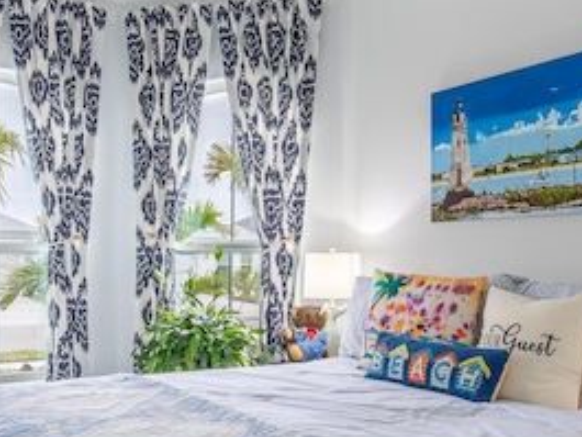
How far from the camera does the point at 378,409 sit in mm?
2107

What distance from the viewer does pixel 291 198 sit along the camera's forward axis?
4197 millimetres

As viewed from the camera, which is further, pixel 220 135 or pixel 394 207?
pixel 220 135

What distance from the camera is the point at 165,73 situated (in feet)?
13.9

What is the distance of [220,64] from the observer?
4334mm

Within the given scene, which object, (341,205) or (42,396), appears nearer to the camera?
(42,396)

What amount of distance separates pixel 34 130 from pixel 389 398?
2.72m

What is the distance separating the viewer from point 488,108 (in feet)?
10.5

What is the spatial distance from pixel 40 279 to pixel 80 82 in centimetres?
119

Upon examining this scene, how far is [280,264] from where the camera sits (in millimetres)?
4160

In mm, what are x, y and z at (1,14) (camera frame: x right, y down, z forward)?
(-1618, -1127, 3918)

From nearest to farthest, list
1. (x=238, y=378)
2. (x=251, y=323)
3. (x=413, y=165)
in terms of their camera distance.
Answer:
(x=238, y=378), (x=413, y=165), (x=251, y=323)

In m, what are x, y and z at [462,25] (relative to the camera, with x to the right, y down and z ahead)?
(0.80, -0.90, 3.43)

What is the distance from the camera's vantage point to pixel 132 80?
4235 millimetres

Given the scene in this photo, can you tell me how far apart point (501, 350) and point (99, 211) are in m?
2.73

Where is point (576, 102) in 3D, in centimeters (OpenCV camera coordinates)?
(111, -44, 282)

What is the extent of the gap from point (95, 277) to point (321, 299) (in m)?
1.39

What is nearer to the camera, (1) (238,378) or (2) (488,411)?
(2) (488,411)

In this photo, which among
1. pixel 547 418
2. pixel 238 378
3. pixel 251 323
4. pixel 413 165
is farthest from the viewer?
pixel 251 323

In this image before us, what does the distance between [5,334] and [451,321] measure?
269cm

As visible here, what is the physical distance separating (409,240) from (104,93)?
6.80ft

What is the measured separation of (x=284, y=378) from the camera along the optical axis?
267 cm

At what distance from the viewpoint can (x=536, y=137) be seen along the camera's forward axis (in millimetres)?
2965
